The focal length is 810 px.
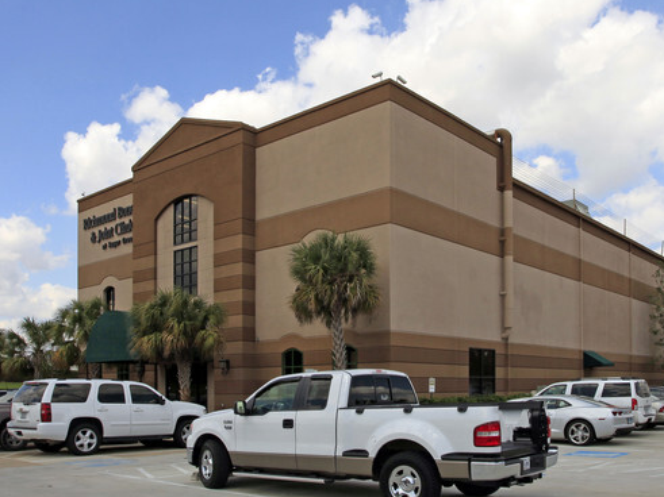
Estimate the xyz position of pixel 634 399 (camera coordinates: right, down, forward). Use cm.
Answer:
(838, 417, 2218)

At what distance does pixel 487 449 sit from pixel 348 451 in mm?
2090

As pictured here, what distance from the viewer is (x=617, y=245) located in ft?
161

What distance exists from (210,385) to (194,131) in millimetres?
10884

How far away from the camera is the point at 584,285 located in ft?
140

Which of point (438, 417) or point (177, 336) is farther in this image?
point (177, 336)

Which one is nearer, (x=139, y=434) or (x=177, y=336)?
(x=139, y=434)

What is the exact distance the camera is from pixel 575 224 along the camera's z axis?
42.3 metres

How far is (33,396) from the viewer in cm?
1927

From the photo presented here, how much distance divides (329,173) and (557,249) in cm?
1551

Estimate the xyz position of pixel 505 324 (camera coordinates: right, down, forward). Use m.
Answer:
(7.18, 3.17, 33.40)

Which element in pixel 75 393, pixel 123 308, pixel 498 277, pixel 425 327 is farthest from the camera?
pixel 123 308

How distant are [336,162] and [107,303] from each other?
18.3 meters

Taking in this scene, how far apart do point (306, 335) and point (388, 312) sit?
4145 millimetres

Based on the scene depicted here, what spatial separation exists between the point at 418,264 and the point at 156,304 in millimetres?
10613

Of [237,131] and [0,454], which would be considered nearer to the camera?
[0,454]

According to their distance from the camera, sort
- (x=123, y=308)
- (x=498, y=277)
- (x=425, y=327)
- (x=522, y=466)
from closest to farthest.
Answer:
(x=522, y=466) → (x=425, y=327) → (x=498, y=277) → (x=123, y=308)

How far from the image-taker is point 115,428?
64.6 ft

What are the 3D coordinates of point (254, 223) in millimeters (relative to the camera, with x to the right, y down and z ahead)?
(-3038, -996, 32240)

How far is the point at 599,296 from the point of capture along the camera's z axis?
45.1m

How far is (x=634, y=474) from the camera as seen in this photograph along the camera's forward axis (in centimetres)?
1449

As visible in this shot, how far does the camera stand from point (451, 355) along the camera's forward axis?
29.4 metres

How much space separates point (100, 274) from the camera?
42.5m
